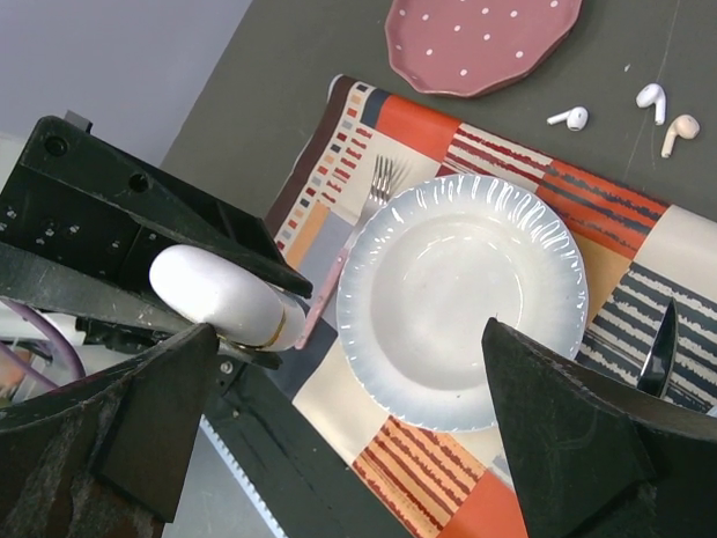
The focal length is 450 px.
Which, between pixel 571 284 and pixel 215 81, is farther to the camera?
pixel 215 81

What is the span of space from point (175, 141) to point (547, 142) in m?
0.533

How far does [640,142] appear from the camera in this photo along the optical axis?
0.349m

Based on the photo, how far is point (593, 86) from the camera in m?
0.376

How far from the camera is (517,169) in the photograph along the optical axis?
381 mm

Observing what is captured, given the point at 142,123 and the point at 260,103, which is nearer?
the point at 260,103

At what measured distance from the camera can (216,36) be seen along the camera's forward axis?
679 mm

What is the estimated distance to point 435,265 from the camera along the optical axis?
1.325 feet

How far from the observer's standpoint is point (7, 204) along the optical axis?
178mm

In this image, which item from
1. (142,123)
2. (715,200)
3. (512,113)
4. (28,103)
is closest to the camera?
(715,200)

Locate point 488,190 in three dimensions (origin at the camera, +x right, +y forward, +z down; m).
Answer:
(0.105, 0.366, -0.064)

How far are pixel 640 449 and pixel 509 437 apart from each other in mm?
59

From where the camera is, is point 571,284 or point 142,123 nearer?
point 571,284

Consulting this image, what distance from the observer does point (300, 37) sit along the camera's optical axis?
57.9cm

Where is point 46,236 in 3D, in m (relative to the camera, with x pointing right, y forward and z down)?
(-0.130, 0.187, -0.013)

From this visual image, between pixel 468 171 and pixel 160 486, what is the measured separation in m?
0.363

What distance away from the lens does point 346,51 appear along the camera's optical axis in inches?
20.91

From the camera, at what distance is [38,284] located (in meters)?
0.175

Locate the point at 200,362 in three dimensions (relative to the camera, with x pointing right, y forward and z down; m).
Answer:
(-0.047, 0.134, 0.028)

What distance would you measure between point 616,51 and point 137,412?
435 millimetres

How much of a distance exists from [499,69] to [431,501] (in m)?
0.383

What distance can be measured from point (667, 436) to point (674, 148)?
13.94 inches

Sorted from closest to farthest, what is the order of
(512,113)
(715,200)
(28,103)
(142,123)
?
(715,200)
(512,113)
(28,103)
(142,123)
